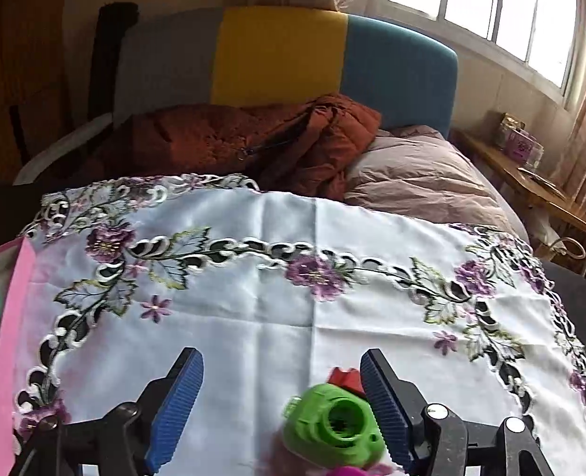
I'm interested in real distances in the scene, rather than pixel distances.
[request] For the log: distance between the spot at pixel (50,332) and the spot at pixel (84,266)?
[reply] It comes to 0.083 m.
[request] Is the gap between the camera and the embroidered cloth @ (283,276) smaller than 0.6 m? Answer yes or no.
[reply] Yes
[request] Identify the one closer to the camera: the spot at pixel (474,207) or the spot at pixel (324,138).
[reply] Pretty sure it's the spot at pixel (474,207).
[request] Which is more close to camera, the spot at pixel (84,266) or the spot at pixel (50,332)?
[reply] The spot at pixel (50,332) is the nearer one.
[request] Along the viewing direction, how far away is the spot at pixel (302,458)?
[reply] 0.145 m or so.
